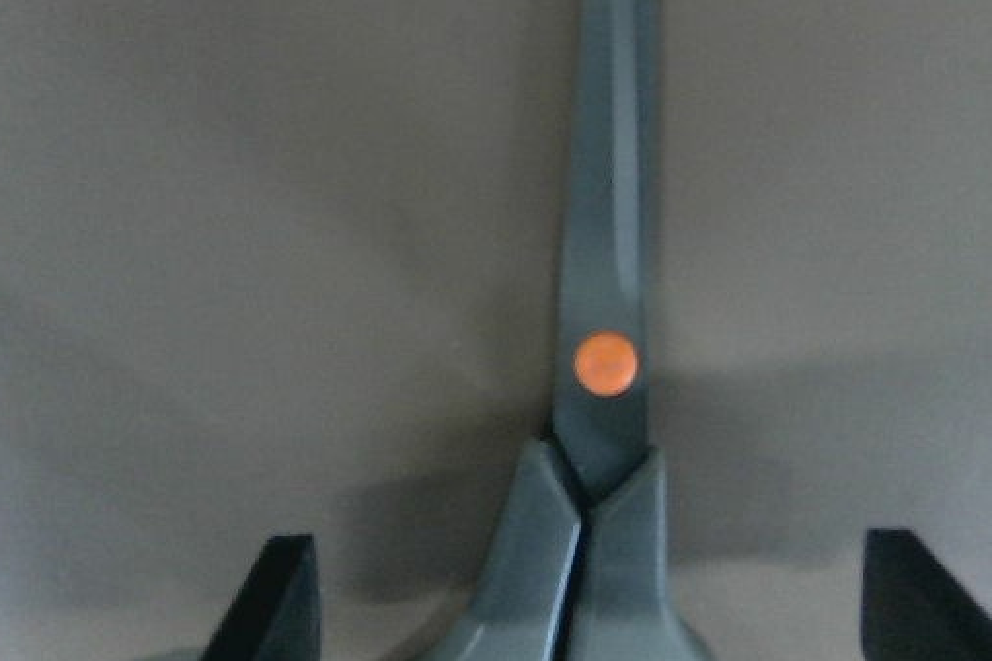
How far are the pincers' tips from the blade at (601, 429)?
2.9 centimetres, roughly.
